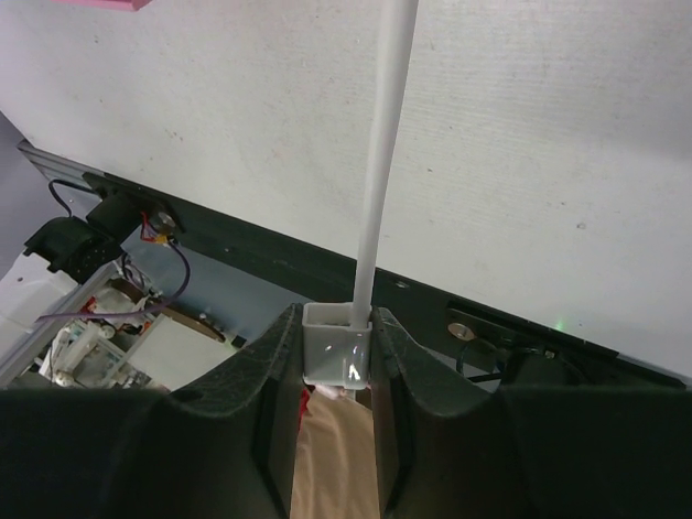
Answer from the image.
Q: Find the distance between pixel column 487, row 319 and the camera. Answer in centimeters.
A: About 39.6 centimeters from the camera.
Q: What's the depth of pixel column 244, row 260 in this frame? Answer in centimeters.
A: It's 62.1 centimeters away.
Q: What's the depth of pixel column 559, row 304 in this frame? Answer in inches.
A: The camera is 13.3 inches from pixel column 559, row 304.
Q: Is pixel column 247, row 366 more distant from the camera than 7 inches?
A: No.
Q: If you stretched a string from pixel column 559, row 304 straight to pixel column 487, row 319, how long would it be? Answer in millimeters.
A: Roughly 72 millimeters in a straight line.
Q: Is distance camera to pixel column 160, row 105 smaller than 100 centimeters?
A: Yes.
